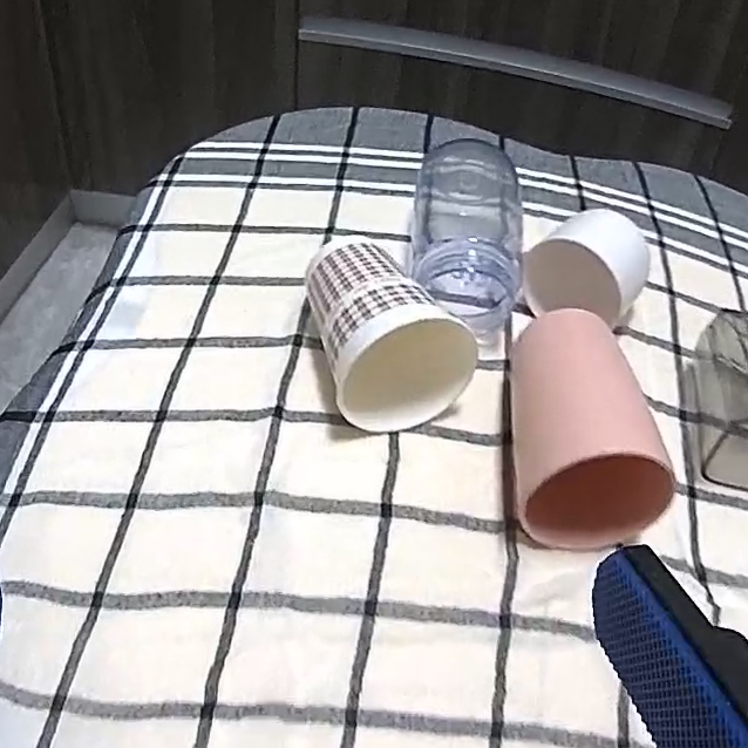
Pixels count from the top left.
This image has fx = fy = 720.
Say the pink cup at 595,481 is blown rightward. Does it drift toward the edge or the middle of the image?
the edge

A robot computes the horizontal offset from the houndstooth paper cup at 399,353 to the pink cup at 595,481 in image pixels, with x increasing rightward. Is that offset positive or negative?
positive

